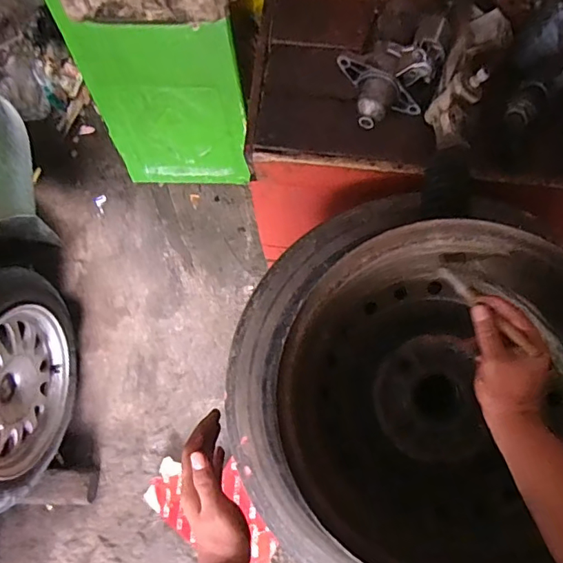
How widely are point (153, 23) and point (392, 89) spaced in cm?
56.9

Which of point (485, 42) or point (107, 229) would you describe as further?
point (107, 229)

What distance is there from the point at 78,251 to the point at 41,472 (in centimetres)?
62.7

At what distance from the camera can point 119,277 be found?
59.87 inches

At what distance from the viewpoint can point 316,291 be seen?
54.7cm

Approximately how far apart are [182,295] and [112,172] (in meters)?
0.453

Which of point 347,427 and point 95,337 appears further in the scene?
point 95,337

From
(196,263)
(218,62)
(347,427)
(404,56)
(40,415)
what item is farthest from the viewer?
(196,263)

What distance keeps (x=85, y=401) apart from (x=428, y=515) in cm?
112.7

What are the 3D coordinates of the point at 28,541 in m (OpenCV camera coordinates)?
(-0.675, 0.698, 1.325)

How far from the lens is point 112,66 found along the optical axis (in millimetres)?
1138

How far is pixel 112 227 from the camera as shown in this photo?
1.549m

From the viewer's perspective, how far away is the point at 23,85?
1.627 metres

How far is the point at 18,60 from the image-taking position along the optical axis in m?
1.620

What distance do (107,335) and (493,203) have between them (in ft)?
3.852

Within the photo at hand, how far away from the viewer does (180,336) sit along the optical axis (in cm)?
146.2

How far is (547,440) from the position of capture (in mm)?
426

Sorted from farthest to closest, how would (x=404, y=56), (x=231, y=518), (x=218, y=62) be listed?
(x=218, y=62)
(x=404, y=56)
(x=231, y=518)

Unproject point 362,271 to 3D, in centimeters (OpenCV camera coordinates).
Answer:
(9.2, -1.0, 56.1)

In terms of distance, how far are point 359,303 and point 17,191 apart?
3.105 feet

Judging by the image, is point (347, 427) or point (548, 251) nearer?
point (548, 251)

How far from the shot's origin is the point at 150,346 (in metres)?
1.464

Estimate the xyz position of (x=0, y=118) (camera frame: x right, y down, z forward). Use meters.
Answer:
(-0.630, -0.363, 1.193)
